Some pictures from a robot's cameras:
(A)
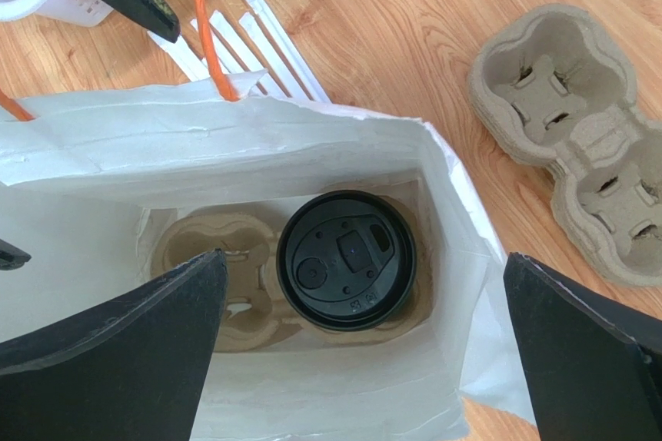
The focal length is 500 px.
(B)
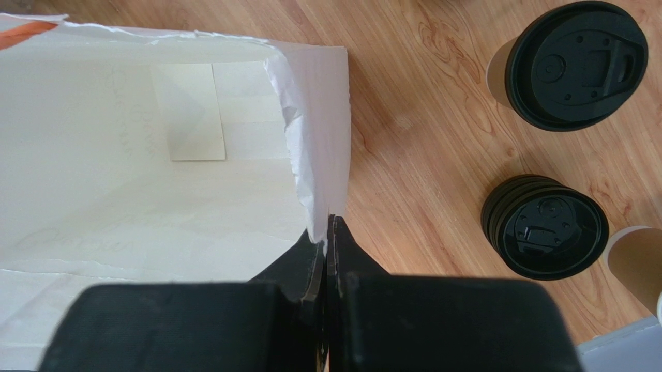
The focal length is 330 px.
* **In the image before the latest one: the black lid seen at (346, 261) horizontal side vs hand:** left
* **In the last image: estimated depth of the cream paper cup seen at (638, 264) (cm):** 31.6
